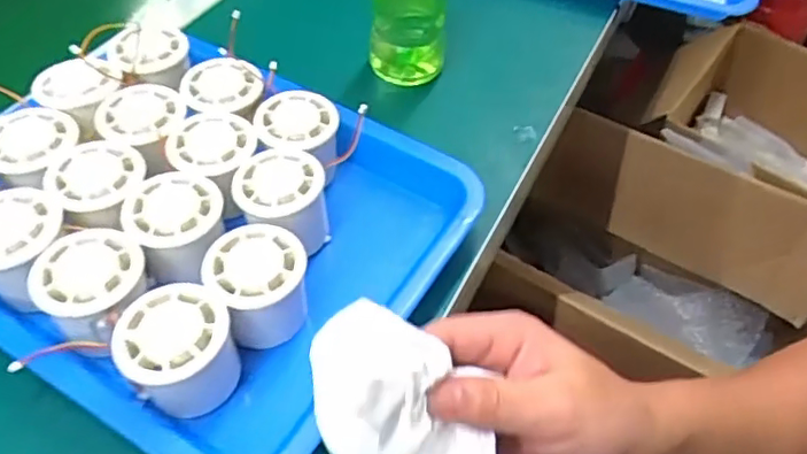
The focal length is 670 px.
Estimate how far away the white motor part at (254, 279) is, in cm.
40.7
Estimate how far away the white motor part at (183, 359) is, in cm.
36.9
